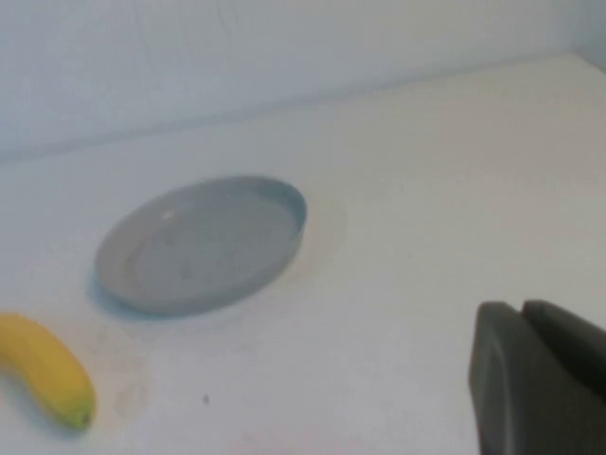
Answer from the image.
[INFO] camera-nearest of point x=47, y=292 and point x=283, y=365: Point x=283, y=365
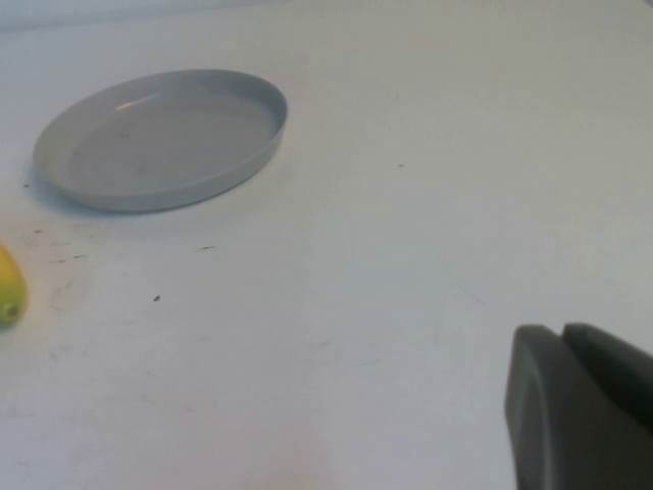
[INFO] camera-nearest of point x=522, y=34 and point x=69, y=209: Point x=69, y=209
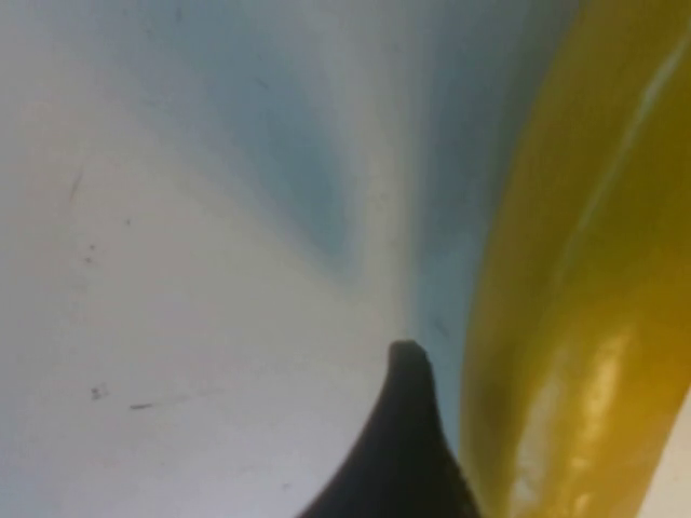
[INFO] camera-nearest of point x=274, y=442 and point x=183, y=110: Point x=183, y=110
